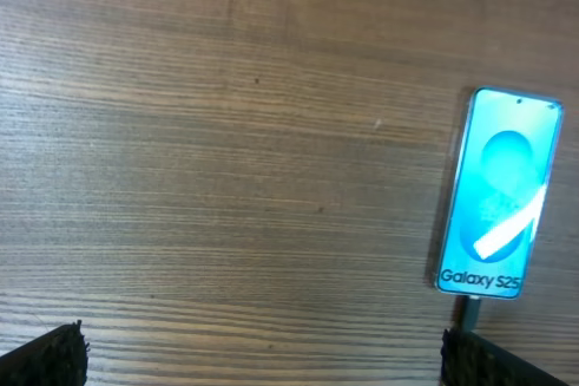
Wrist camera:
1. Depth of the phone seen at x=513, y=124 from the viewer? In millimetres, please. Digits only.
265
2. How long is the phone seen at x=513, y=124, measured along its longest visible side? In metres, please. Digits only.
0.145
